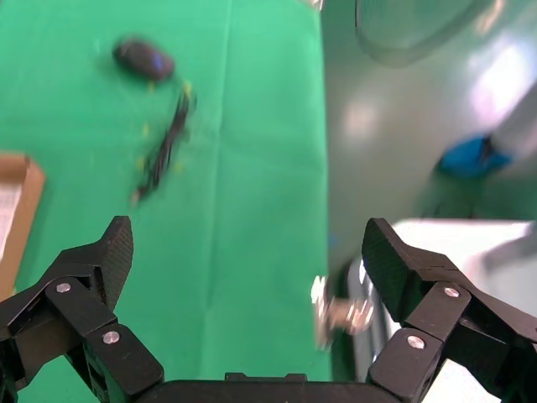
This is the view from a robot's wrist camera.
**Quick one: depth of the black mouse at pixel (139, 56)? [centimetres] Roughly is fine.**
61

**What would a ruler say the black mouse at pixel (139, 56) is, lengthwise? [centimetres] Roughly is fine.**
11

